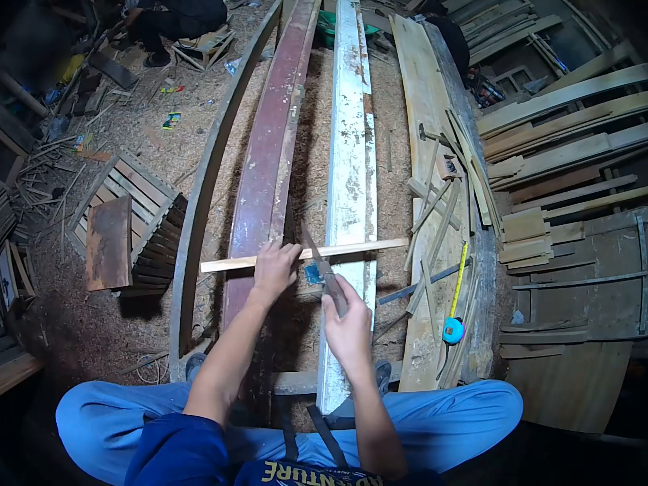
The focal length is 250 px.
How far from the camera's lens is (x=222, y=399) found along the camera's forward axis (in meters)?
0.269

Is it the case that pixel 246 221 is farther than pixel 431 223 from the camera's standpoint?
No

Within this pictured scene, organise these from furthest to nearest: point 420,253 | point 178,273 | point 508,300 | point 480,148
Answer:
point 508,300
point 480,148
point 420,253
point 178,273

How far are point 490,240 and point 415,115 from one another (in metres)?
0.565

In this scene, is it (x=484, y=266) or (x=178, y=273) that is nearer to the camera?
(x=178, y=273)

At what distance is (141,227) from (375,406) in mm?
823

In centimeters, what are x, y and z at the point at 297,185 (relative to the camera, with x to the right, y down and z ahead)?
(-11.8, -25.8, 109.3)

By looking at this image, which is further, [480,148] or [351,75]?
[480,148]

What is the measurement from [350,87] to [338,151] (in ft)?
0.975

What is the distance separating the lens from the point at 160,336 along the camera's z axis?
0.959 m

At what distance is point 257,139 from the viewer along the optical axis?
621mm

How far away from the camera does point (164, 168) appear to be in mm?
1083

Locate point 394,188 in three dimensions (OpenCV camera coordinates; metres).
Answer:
(0.354, -0.274, 1.200)

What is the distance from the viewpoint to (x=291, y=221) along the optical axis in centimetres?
109.0

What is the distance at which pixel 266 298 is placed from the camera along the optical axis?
18.38 inches

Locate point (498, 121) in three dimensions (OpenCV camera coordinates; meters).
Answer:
(1.460, -1.030, 1.524)

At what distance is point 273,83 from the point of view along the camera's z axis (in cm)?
67.5

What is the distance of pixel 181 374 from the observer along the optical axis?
0.511 metres

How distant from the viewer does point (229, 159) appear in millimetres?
1138

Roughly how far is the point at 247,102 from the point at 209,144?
2.705 feet

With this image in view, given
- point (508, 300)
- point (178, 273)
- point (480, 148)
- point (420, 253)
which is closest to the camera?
point (178, 273)

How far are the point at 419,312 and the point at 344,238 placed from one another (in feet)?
1.067

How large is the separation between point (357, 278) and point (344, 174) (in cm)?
28.9
